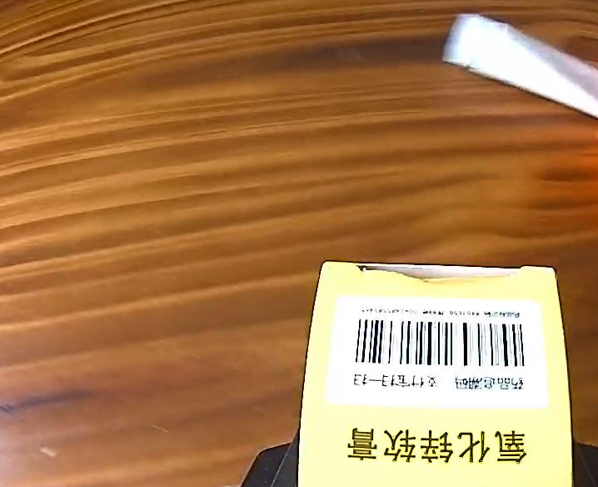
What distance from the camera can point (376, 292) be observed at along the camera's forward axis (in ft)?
0.305

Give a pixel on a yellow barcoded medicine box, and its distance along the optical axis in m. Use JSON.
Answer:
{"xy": [436, 394], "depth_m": 0.082}

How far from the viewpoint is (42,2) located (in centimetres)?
31.9

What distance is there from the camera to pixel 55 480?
0.167 m

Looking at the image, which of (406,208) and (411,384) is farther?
(406,208)

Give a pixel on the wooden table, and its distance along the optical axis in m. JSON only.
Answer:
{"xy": [176, 102], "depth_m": 0.249}

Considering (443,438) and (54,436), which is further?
(54,436)

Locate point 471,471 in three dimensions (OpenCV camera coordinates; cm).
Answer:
(2.7, 3.8, 7.5)

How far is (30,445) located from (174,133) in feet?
0.499

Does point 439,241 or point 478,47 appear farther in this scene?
point 478,47

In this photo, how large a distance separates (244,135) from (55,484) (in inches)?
6.67

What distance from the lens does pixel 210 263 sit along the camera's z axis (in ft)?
0.670

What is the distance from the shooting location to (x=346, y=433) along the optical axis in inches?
3.25

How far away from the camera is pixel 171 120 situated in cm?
24.3

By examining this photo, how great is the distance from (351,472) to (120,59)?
0.868 feet

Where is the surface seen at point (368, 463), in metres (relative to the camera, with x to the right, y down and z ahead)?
(0.010, 0.037, 0.080)

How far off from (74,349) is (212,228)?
0.251 ft

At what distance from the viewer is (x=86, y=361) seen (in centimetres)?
18.9

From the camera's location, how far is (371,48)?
0.258 meters
